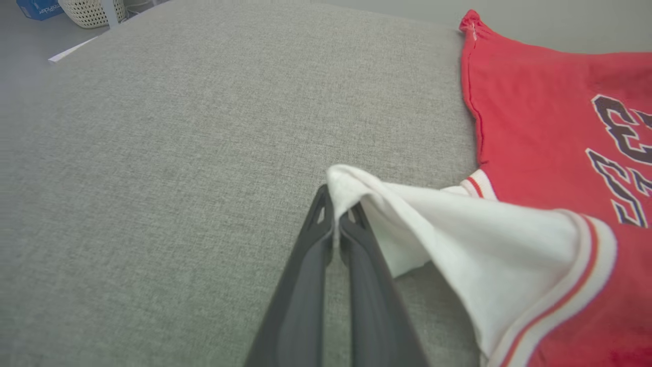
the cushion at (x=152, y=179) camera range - 6 inches.
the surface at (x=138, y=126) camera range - 7 inches.
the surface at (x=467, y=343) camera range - 4 inches.
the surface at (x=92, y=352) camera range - 4 inches.
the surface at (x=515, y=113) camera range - 8 inches.
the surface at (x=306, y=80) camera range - 8 inches.
